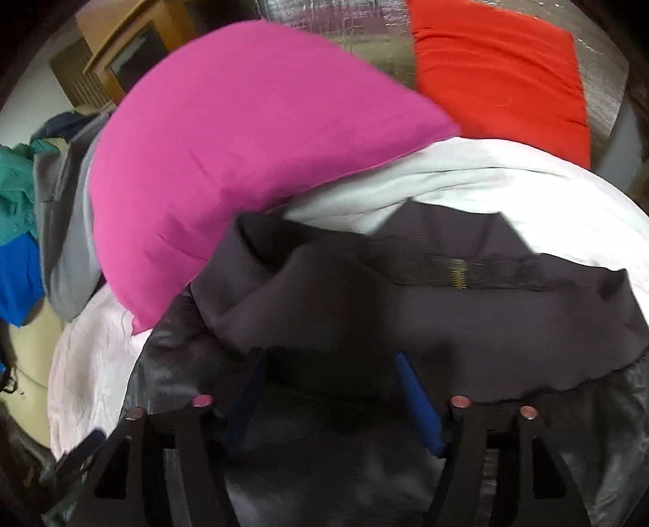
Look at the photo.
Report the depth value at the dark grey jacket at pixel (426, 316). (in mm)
148 mm
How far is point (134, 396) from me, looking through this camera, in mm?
127 mm
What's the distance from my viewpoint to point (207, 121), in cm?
16.6 cm
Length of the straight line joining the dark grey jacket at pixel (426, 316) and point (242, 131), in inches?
7.8 in
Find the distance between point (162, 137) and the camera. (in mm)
173 mm
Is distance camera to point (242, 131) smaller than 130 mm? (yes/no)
no
